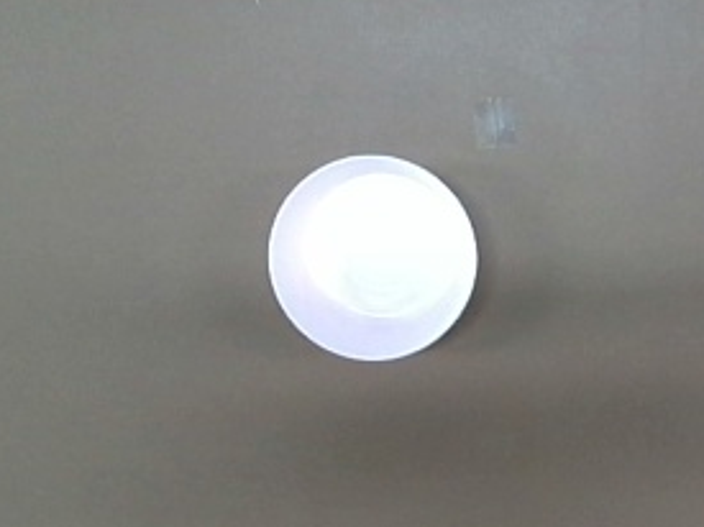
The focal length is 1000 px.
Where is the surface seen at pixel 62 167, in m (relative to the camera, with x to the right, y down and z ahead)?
(-0.174, -0.060, 0.639)

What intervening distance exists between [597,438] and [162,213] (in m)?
0.303

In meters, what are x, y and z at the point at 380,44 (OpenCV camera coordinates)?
(0.018, -0.132, 0.598)

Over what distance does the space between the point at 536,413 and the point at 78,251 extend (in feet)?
0.985

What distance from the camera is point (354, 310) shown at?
0.615 meters

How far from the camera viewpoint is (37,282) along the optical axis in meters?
0.651

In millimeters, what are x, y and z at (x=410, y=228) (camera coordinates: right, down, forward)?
(37, -21, 605)

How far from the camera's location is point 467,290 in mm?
589

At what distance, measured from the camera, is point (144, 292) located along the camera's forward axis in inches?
25.26

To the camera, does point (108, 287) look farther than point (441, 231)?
Yes

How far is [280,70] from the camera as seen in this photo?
0.609 metres

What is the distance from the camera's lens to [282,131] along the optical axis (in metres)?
0.614

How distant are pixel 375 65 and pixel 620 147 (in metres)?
0.156

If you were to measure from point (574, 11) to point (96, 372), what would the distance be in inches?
14.58

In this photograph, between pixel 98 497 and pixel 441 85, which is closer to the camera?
pixel 441 85

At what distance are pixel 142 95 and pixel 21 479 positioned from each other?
10.06 inches

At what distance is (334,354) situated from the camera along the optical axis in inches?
24.71

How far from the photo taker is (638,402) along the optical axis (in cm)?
60.1

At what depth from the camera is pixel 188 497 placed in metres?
0.655

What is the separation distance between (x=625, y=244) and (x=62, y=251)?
347 mm
